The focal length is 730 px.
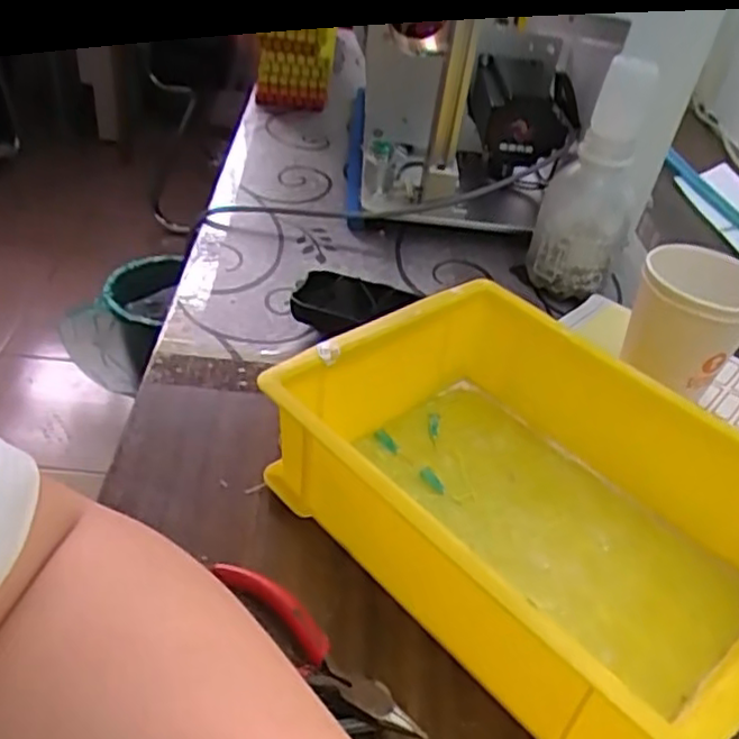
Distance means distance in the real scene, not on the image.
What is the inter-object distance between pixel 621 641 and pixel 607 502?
0.088m

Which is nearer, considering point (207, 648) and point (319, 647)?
point (207, 648)

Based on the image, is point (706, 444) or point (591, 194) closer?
point (706, 444)

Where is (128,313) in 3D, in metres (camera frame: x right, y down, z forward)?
(-0.404, -0.093, 1.230)

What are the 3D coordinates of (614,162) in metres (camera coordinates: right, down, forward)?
(0.177, -0.150, 0.530)

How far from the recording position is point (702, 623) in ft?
1.195

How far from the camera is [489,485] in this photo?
413mm

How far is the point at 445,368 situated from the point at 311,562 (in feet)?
0.530

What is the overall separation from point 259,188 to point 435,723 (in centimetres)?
51.4

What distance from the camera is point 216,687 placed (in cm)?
21.8

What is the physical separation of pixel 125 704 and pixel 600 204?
453 mm

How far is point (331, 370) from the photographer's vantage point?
1.237 feet

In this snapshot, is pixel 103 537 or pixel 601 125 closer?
pixel 103 537

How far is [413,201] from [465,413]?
0.261m

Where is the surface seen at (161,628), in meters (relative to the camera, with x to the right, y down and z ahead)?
(-0.066, 0.082, 0.233)

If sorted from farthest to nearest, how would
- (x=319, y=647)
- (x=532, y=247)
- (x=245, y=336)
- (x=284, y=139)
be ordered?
(x=284, y=139)
(x=532, y=247)
(x=245, y=336)
(x=319, y=647)

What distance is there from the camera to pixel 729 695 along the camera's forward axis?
255 mm

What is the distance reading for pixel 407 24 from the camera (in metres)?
0.814

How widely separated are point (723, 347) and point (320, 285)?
262 mm

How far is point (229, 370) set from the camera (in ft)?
1.540

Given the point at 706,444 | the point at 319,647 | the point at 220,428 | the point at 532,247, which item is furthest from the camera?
the point at 532,247

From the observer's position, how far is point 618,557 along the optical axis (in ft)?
1.260

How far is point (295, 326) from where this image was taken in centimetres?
50.9
